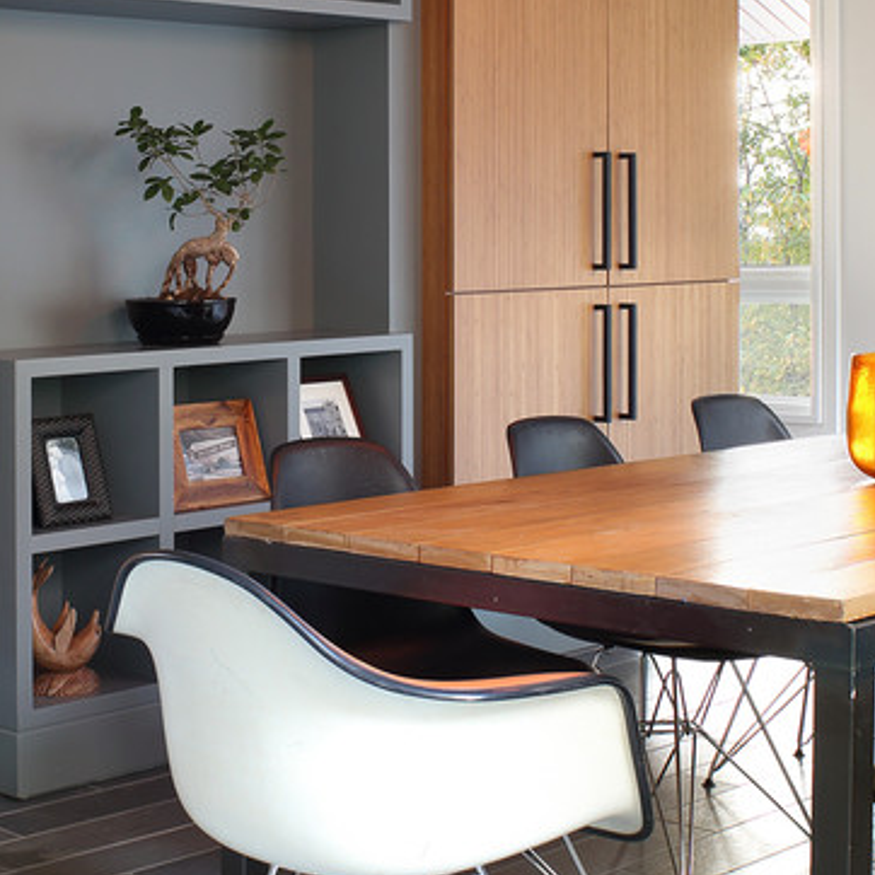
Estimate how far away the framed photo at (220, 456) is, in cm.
450.4
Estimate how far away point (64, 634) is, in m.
4.176
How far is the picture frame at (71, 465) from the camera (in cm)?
426.2
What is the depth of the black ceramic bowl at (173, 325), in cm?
438.7
